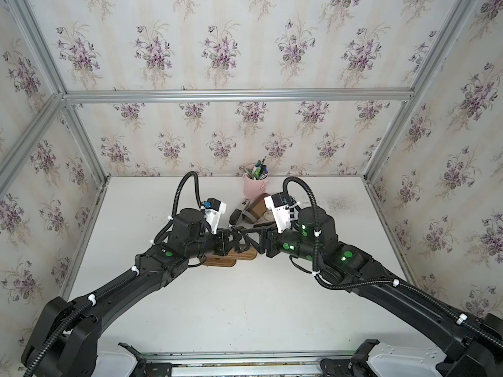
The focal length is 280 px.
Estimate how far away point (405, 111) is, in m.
1.00
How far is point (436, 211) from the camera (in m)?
0.91
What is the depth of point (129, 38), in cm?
84.4
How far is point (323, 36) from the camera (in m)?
0.86
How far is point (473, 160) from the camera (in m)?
0.78
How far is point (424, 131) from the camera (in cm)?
95.0
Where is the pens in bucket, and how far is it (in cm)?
(259, 171), 106.9 cm
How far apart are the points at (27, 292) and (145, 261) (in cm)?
48.3
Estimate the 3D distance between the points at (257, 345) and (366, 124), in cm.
88.6
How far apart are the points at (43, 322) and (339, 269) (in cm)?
50.4
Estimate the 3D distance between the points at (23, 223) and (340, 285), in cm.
84.2
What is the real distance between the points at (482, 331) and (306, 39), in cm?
83.9
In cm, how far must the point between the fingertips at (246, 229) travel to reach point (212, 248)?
9.9
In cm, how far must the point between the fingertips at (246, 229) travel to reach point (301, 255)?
16.6
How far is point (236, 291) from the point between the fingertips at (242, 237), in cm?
21.7
